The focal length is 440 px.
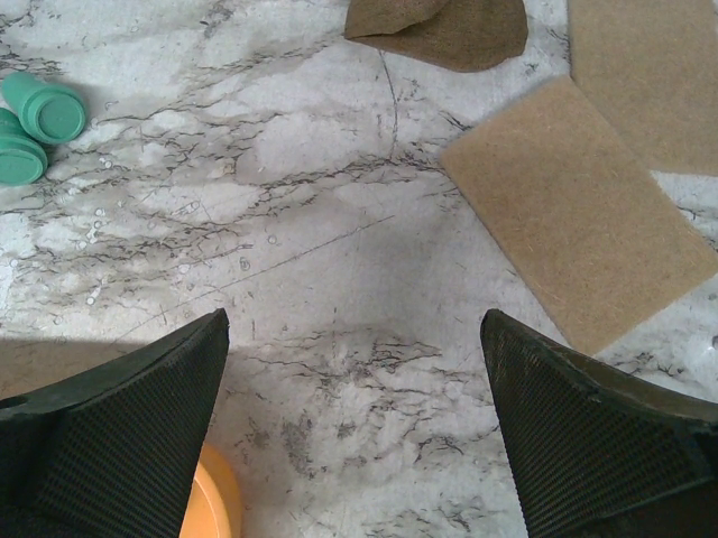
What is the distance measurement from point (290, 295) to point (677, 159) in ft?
0.838

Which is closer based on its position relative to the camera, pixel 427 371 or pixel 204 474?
pixel 204 474

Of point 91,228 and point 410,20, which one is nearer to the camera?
point 410,20

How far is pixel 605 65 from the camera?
0.289 meters

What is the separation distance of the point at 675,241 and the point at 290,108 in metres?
0.251

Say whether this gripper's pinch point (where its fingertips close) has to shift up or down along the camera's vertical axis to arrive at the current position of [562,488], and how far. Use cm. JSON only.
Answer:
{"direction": "down", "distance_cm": 2.6}

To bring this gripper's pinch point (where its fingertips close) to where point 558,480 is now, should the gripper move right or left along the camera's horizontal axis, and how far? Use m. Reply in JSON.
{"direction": "right", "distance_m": 0.047}

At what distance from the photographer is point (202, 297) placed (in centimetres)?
25.8

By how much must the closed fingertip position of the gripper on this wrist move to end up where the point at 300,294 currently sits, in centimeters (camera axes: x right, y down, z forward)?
(-3.0, -0.5, 11.0)

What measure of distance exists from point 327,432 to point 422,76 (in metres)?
0.233

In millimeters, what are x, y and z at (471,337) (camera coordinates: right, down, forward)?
(64, 38, 254)

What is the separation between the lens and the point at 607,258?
0.255 metres

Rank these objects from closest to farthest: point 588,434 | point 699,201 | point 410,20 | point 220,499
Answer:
1. point 588,434
2. point 220,499
3. point 410,20
4. point 699,201

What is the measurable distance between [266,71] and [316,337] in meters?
0.182

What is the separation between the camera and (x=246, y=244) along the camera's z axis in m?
0.266

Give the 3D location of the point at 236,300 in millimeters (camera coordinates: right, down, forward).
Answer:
(-73, 17, 257)

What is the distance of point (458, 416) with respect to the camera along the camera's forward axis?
243 mm

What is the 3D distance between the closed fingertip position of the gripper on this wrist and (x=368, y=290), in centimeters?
11.1

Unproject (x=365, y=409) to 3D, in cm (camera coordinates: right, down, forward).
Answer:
(0.2, 7.7, 24.4)

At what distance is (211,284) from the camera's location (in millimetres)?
260

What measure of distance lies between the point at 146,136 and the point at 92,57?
2.91 inches

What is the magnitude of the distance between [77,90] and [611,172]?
1.137 ft

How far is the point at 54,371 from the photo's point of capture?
0.247 m

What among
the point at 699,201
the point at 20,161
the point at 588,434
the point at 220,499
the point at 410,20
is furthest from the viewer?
the point at 699,201

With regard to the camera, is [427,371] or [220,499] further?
[427,371]

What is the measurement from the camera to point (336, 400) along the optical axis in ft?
0.803

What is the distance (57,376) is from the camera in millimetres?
246
